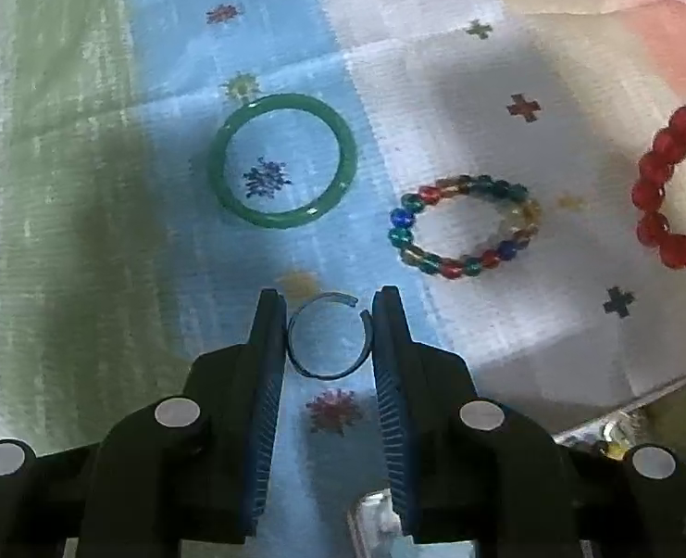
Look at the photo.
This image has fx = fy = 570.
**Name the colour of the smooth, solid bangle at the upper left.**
Green

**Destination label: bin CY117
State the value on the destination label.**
The destination label's value is CY117.

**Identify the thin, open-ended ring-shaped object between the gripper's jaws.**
It is a thin metal-looking ring or bangle with a gap in it.

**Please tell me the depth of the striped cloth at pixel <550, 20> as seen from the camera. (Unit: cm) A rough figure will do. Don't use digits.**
Thirty-one centimetres.

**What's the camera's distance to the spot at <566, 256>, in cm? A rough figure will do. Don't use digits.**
Twenty-six centimetres.

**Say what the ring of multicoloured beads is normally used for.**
Wearing on the wrist

